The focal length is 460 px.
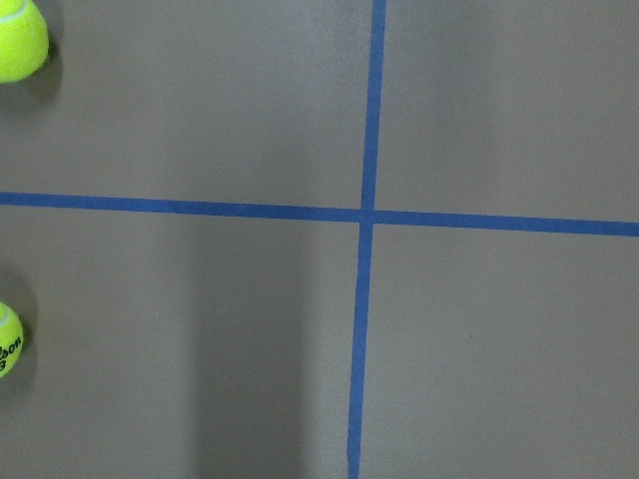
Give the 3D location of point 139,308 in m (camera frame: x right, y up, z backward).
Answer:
(-0.141, -0.056, -0.361)

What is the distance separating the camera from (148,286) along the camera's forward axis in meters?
0.360

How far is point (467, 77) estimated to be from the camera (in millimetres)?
339

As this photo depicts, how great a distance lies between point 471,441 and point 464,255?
139 millimetres

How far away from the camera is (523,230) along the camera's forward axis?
0.339m

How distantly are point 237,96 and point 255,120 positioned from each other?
0.023 m

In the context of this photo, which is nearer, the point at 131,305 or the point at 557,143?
the point at 557,143

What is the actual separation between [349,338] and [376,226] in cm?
8.8

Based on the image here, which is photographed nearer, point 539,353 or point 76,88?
point 539,353

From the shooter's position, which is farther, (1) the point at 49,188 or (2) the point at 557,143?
(1) the point at 49,188

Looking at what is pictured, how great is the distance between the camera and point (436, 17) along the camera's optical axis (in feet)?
1.116

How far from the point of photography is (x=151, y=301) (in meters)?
0.360

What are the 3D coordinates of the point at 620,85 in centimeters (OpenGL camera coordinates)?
(21.8, 11.0, -33.1)

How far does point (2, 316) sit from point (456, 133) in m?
0.357

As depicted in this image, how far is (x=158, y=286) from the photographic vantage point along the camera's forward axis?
0.359 metres

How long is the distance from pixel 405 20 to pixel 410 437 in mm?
313

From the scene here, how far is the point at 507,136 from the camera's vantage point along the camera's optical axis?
0.338 m

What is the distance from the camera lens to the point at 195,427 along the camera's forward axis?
360 mm

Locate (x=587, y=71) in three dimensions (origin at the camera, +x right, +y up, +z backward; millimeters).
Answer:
(194, 121, -333)

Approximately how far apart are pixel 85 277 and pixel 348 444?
243 millimetres

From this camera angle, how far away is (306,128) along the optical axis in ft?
1.145
